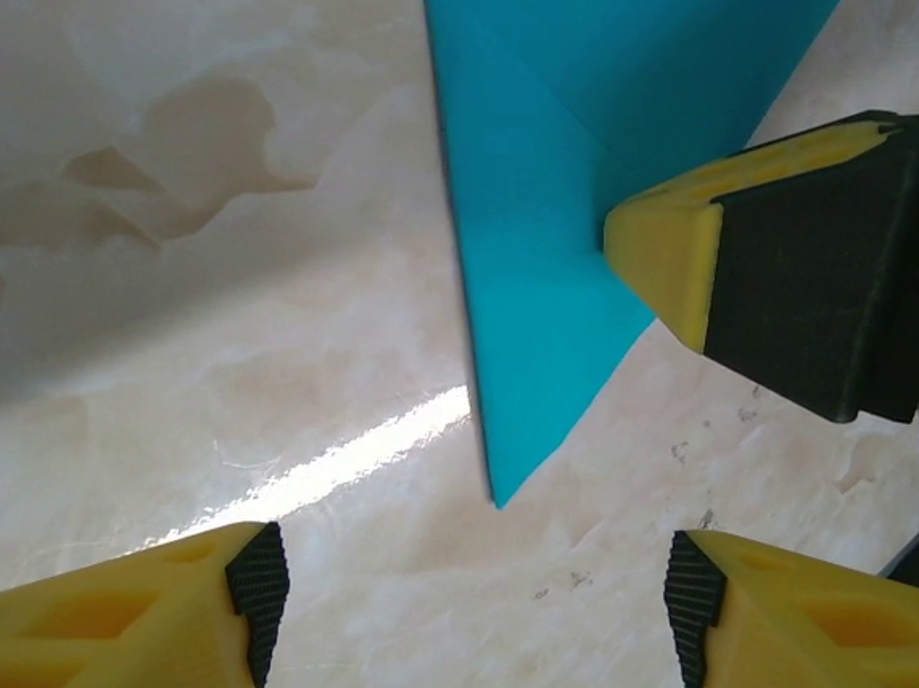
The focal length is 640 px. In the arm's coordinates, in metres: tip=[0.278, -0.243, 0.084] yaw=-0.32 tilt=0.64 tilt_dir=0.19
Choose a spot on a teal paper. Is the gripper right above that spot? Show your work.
Teal paper: at (609, 63)
Going straight down, the gripper lands at: (317, 431)
Error right in the picture ≈ 0.078 m
Error up in the picture ≈ 0.092 m
Picture right, in the arm's axes = (cos(yaw), sin(yaw)) = (cos(-0.32), sin(-0.32)) = (0.949, -0.315)
Picture up, in the arm's axes = (-sin(yaw), cos(yaw)) = (0.315, 0.949)
Move = error right * picture right + error up * picture up = 0.078 * (0.949, -0.315) + 0.092 * (0.315, 0.949) = (0.103, 0.063) m
Target = tip + move = (0.278, -0.243) + (0.103, 0.063) = (0.381, -0.180) m
Length of the move = sqrt(0.103^2 + 0.063^2) = 0.121 m
Lined up (within 0.02 m)? 0.121 >= 0.02, so no
